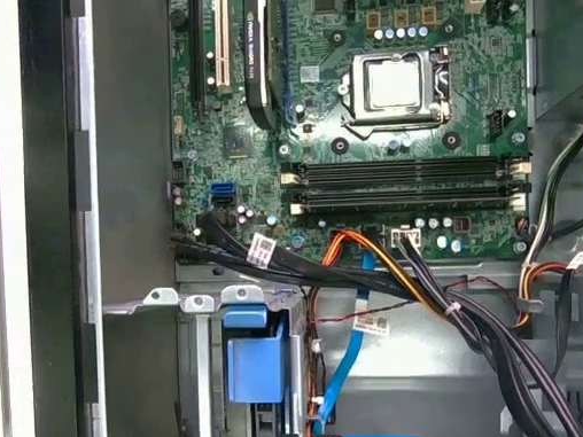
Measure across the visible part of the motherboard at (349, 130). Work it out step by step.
Actual span ≈ 24.4 cm
Edge pixels: (172, 130), (527, 130)
Apparent span = 527 − 172 = 355 px
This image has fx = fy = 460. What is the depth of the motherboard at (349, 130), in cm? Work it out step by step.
Distance from the camera = focal length × actual span / apparent span = 460 × 24.4 / 355 = 31.6 cm
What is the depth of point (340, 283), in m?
0.267
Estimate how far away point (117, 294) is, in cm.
23.8
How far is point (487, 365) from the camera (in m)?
0.327
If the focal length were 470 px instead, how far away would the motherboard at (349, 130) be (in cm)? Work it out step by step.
Distance from the camera = focal length × actual span / apparent span = 470 × 24.4 / 355 = 32.3 cm
